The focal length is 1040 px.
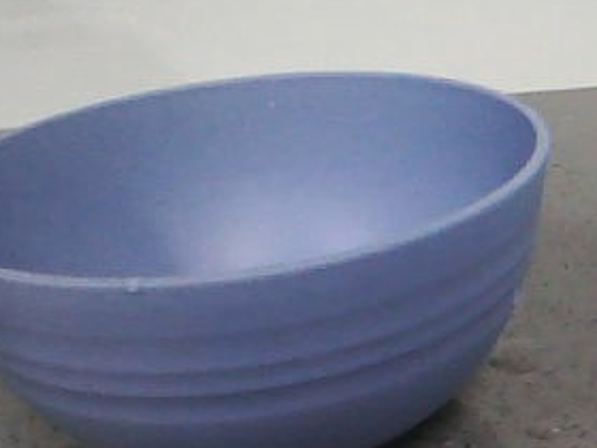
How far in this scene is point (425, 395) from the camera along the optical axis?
22.6 centimetres

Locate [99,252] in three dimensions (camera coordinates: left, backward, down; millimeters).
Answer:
(57, -314, 9)

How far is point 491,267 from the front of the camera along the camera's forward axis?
0.22 metres

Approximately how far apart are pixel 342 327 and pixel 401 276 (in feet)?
0.05

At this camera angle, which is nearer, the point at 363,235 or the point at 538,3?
the point at 363,235

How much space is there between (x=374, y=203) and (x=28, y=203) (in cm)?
9.9

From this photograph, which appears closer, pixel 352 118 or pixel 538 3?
pixel 352 118

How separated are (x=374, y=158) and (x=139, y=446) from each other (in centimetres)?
12.9

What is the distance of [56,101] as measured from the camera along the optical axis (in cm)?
60.6

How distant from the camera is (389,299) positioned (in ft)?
0.66

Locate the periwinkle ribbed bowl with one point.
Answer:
(233, 265)

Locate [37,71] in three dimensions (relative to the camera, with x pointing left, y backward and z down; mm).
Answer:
(139, -601, -81)

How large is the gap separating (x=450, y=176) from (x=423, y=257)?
0.344 feet

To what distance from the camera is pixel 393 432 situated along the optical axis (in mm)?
235

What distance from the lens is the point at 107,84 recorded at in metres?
0.60

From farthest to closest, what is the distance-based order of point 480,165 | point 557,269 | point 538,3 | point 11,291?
point 538,3 → point 557,269 → point 480,165 → point 11,291

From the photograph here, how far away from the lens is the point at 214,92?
12.99 inches

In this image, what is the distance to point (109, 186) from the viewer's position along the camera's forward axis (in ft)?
1.04
